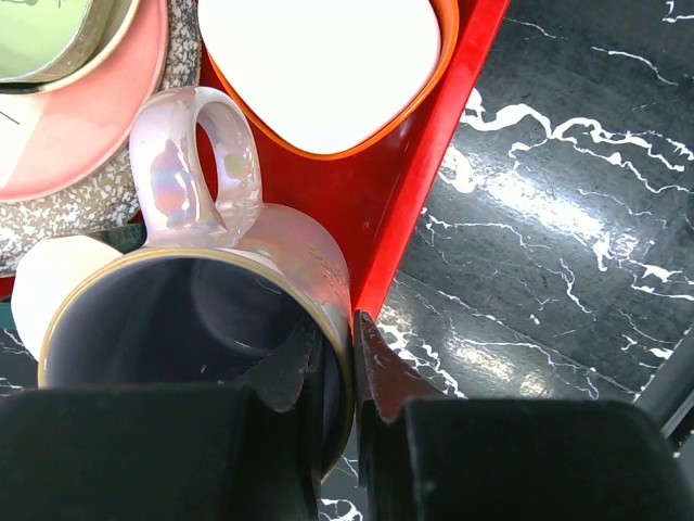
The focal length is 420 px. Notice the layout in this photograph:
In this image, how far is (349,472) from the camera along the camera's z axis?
13.34 inches

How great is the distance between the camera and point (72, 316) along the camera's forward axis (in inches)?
4.27

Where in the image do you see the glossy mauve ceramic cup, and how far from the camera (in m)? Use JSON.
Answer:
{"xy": [284, 244], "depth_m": 0.133}

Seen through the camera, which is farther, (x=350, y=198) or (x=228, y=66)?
(x=350, y=198)

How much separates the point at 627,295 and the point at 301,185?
9.05 inches

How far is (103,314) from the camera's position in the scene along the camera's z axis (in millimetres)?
119

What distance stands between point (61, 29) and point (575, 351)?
38.3cm

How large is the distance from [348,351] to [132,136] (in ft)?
0.28

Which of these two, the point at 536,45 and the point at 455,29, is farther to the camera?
the point at 536,45

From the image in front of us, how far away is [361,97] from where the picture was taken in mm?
202

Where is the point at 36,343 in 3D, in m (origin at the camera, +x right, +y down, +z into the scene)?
(-0.158, 0.040, 0.212)

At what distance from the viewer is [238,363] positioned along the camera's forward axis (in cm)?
17.9

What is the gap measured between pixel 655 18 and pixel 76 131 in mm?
351

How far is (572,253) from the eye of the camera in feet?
0.91

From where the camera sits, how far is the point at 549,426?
3.2 centimetres

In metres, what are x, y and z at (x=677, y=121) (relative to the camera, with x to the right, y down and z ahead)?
(0.198, -0.086, 0.252)

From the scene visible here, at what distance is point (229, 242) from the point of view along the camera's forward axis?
4.54 inches

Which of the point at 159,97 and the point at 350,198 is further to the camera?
the point at 350,198
